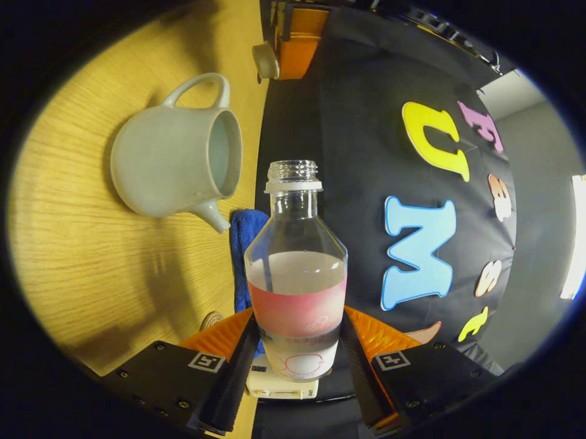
- range to the point at (292, 103): 19.1 inches.
- depth to the point at (253, 147): 17.5 inches.
- 3D dist the point at (143, 160) to the teapot located at (174, 164): 0.8 inches.
